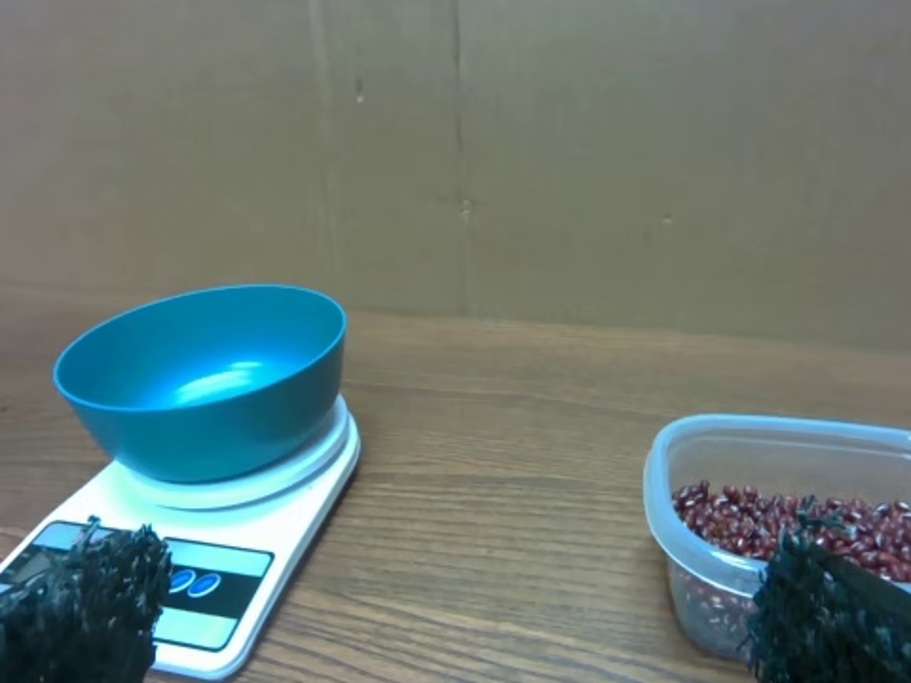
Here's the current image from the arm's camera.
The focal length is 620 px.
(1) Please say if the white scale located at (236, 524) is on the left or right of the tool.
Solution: Left.
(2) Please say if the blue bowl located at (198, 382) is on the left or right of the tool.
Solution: Left.
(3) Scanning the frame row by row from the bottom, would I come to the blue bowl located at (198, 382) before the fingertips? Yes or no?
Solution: No.
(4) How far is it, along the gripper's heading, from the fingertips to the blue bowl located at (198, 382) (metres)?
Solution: Approximately 0.314 metres.
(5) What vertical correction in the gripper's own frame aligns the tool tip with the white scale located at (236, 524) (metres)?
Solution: 0.164 metres down.
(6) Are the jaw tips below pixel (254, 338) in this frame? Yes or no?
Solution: Yes.
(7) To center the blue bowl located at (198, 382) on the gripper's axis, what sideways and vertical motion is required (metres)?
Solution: 0.196 metres left, 0.141 metres down.
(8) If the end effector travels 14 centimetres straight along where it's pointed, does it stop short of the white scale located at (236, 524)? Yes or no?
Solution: Yes.
